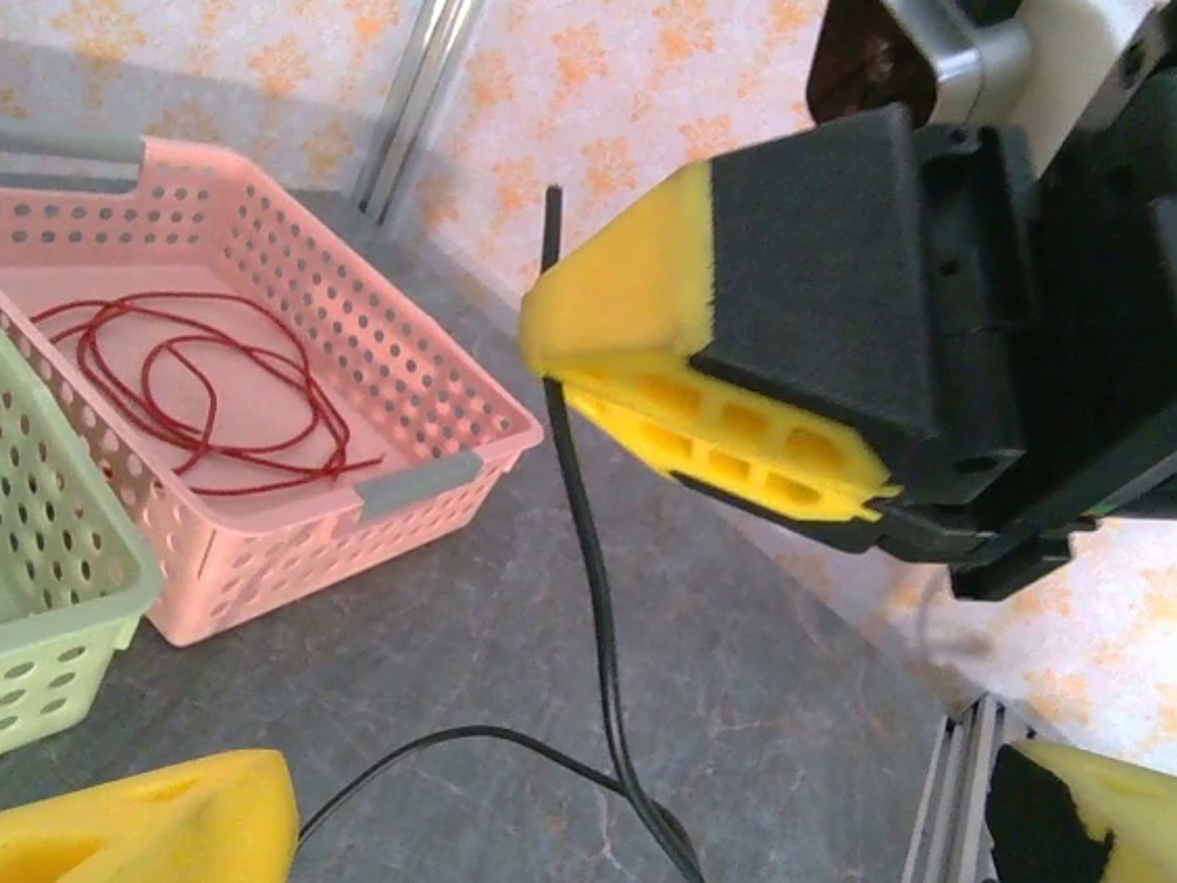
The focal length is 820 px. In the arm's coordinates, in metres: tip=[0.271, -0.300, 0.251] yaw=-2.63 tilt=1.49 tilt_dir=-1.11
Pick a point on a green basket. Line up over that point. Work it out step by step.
Green basket: pixel (65, 577)
Spot straight below the gripper: below the image
Gap right in the image ≈ -0.128 m
Gap up in the image ≈ 0.169 m
Image right, in the arm's axes = (cos(yaw), sin(yaw)) = (cos(-2.63), sin(-2.63)) = (-0.872, -0.490)
Image up, in the arm's axes = (-sin(yaw), cos(yaw)) = (0.490, -0.872)
Move = gap right · image right + gap up · image up = -0.128 · (-0.872, -0.490) + 0.169 · (0.490, -0.872) = (0.194, -0.085) m
Target = tip + move = (0.271, -0.300) + (0.194, -0.085) = (0.465, -0.385) m
Length of the move = √(0.194² + (-0.085)²) = 0.212 m
Lined up before the move (within 0.02 m)? 0.212 ≥ 0.02, so no
